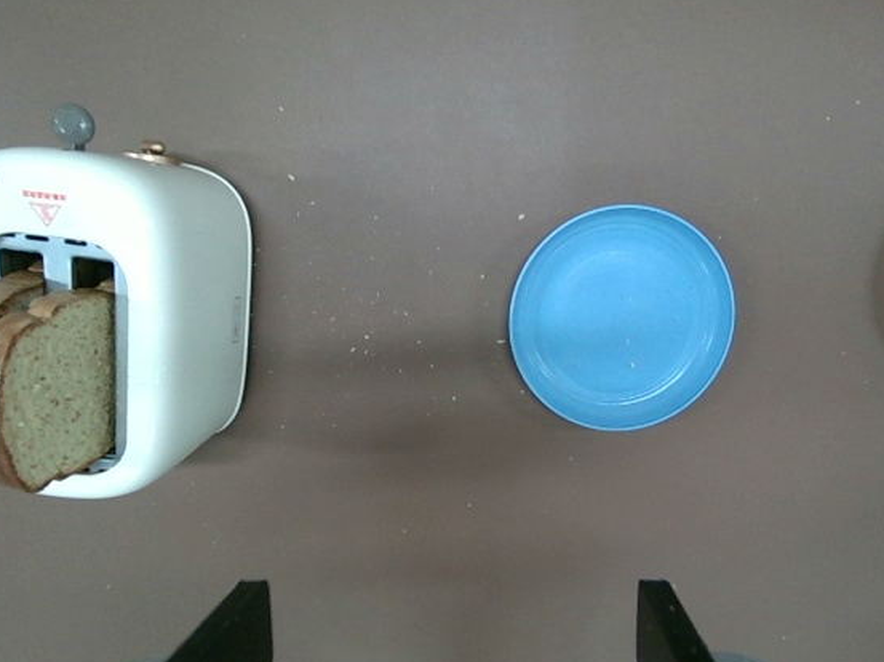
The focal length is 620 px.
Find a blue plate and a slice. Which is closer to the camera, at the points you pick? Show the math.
Blue plate: pixel (624, 304), depth ≈ 55.3 cm
Slice: pixel (45, 355), depth ≈ 33.7 cm
Compare the depths: 33.7 < 55.3
Closer to the camera: slice
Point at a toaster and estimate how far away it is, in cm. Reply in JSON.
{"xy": [151, 223], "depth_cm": 37.2}
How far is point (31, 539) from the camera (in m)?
0.58
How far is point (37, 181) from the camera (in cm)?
35.8
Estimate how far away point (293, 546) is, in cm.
59.5
